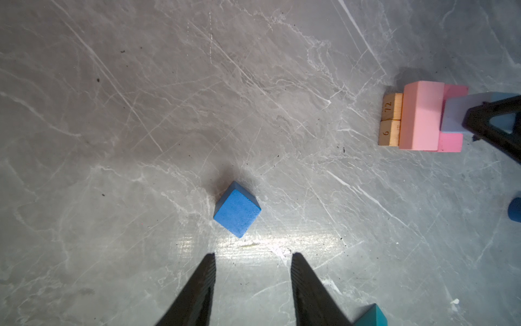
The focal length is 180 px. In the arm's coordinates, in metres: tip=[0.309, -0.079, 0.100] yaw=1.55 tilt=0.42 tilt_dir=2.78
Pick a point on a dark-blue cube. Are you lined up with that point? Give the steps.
Dark-blue cube: pixel (237, 208)
Spot straight below the gripper: (241, 219)
Gap right in the picture ≈ -0.002 m
Gap up in the picture ≈ 0.009 m
Picture right, in the arm's axes = (cos(yaw), sin(yaw)) = (cos(1.55), sin(1.55)) = (0.021, 1.000)
Picture up, in the arm's axes = (-sin(yaw), cos(yaw)) = (-1.000, 0.021)
Move = gap right × picture right + gap up × picture up = -0.002 × (0.021, 1.000) + 0.009 × (-1.000, 0.021) = (-0.009, -0.002) m
Target = tip + move = (0.309, -0.079) + (-0.009, -0.002) = (0.300, -0.081) m
Length of the move = √((-0.009)² + (-0.002)²) = 0.009 m
Lined up (within 0.02 m)? 0.009 < 0.02, so yes
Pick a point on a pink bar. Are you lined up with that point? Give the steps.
Pink bar: pixel (422, 106)
Spot straight below the gripper: (241, 219)
Gap right in the picture ≈ 0.171 m
Gap up in the picture ≈ 0.093 m
Picture right, in the arm's axes = (cos(yaw), sin(yaw)) = (cos(1.55), sin(1.55)) = (0.021, 1.000)
Picture up, in the arm's axes = (-sin(yaw), cos(yaw)) = (-1.000, 0.021)
Move = gap right × picture right + gap up × picture up = 0.171 × (0.021, 1.000) + 0.093 × (-1.000, 0.021) = (-0.089, 0.173) m
Target = tip + move = (0.309, -0.079) + (-0.089, 0.173) = (0.220, 0.094) m
Length of the move = √((-0.089)² + 0.173²) = 0.195 m
Lined up (within 0.02 m)? 0.195 ≥ 0.02, so no
